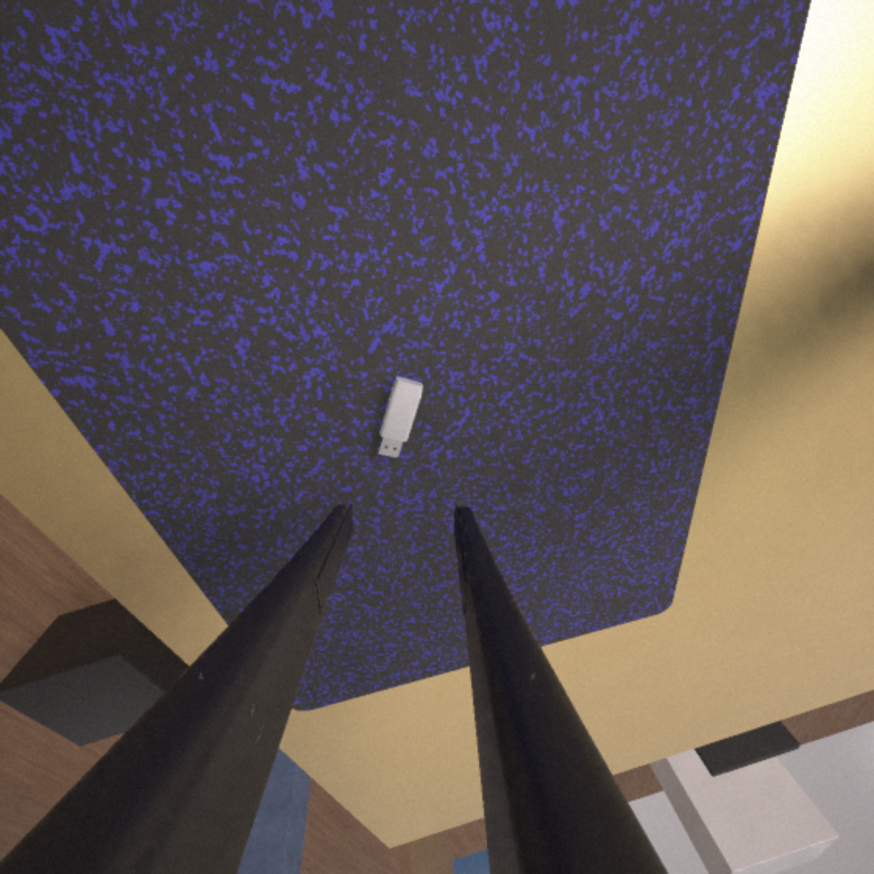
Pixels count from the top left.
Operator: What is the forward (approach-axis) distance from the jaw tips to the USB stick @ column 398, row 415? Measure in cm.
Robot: 6.9 cm
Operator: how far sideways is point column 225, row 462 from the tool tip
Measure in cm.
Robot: 10.7 cm to the left
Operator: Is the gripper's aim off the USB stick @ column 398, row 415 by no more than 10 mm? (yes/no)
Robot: no
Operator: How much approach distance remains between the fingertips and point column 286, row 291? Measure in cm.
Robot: 5.9 cm
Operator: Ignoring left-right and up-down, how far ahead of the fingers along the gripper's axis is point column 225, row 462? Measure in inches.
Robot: 2.6 in
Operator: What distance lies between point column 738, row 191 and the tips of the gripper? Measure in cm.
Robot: 23.0 cm
